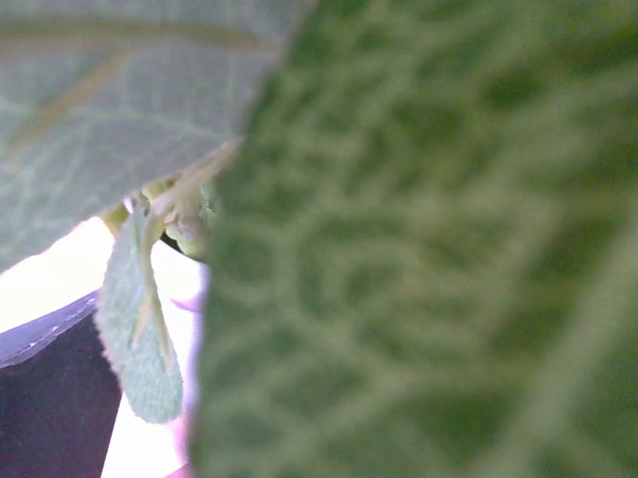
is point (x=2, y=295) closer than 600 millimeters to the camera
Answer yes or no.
yes
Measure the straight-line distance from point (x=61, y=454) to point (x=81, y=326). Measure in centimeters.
Best guess: 2.7 centimeters.
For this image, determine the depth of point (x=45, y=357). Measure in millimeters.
78 millimeters from the camera.
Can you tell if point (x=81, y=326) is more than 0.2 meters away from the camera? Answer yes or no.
no
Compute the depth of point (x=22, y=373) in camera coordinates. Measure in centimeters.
Its depth is about 7.0 centimeters.
